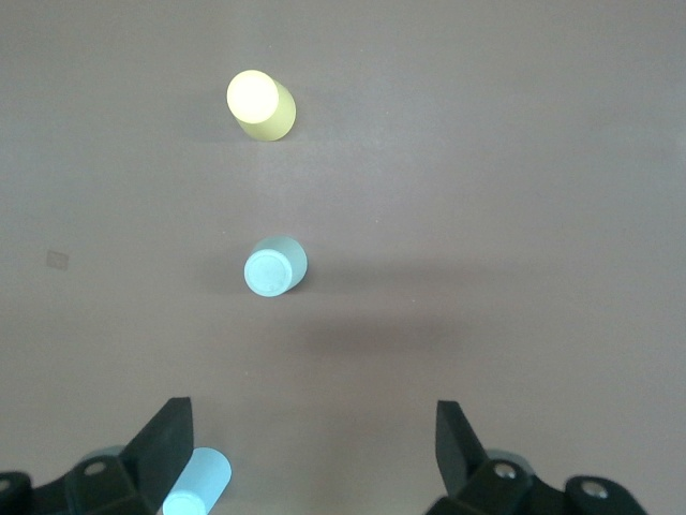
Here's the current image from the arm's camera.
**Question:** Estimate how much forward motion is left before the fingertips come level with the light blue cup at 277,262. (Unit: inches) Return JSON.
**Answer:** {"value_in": 12.6}

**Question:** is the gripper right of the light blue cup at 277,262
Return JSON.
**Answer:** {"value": true}

